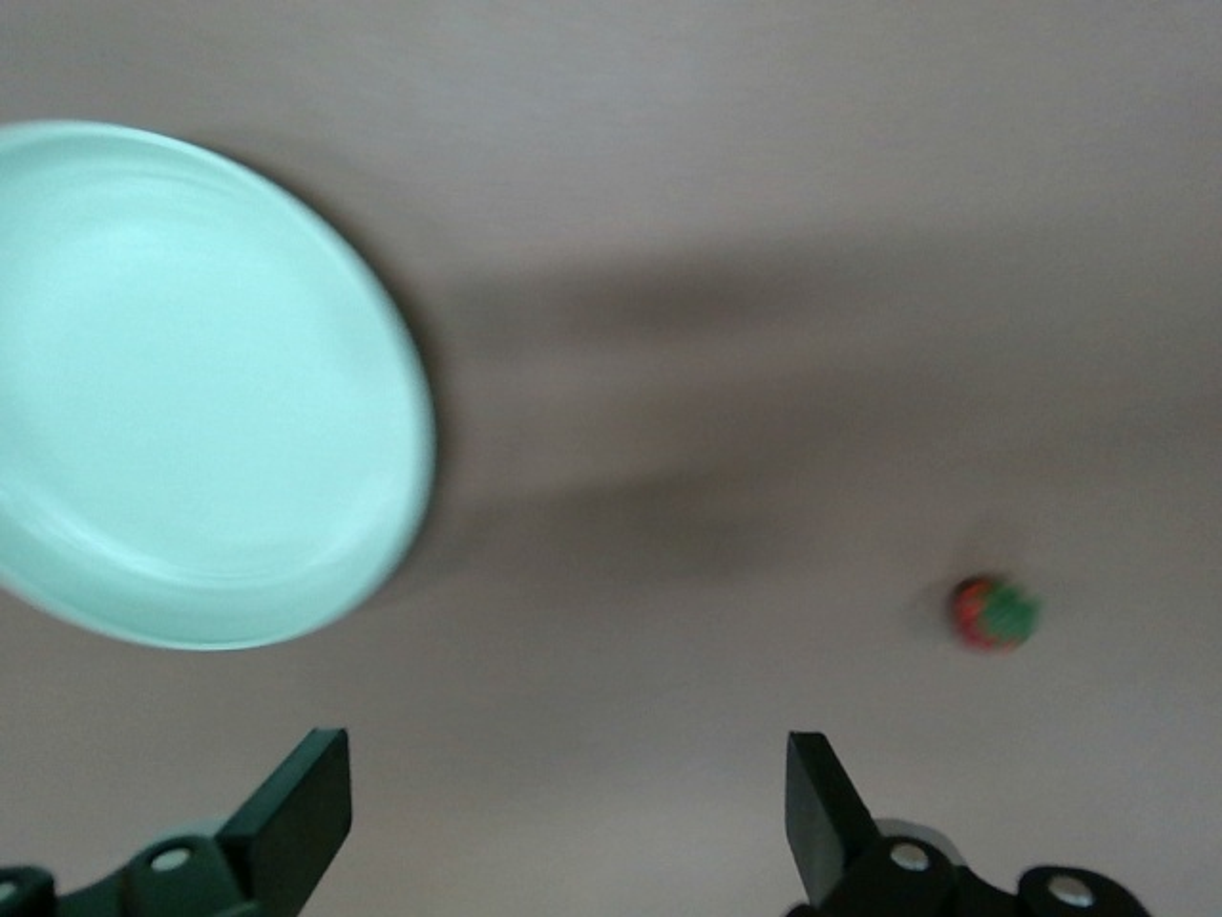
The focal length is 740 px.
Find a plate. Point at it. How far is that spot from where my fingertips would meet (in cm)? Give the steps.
Where the fingertips would meet: pixel (570, 746), depth ≈ 16.4 cm
Plate: pixel (191, 381), depth ≈ 28.5 cm
Forward = object depth − fingertip depth = 28.5 − 16.4 = 12.1 cm
Right of the fingertips ≈ -15.4 cm
Down from the fingertips ≈ -9.5 cm
Distance = √(forward² + right² + down²) = √(12.1² + (-15.4)² + (-9.5)²) = 21.8 cm
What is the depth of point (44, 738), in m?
0.350
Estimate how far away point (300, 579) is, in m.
0.313
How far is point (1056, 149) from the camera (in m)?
0.264
